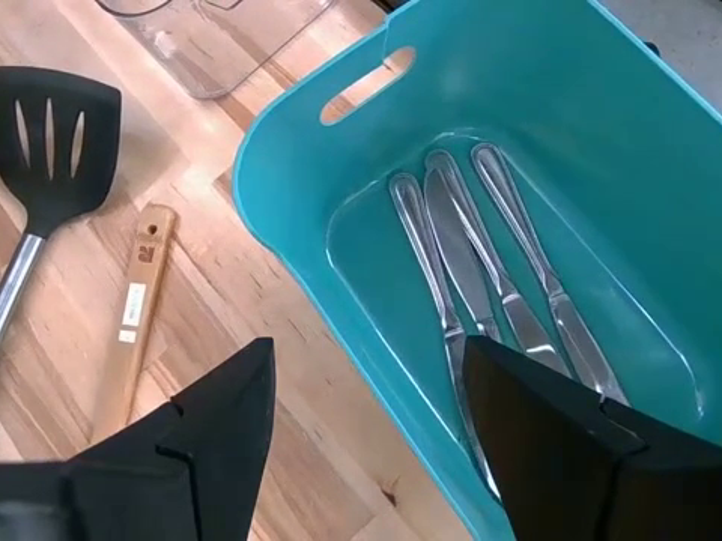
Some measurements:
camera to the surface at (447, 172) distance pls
The depth is 0.334m.

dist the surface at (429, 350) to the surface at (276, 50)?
Somewhere around 0.255m.

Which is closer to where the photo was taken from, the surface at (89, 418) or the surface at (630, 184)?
The surface at (630, 184) is closer.

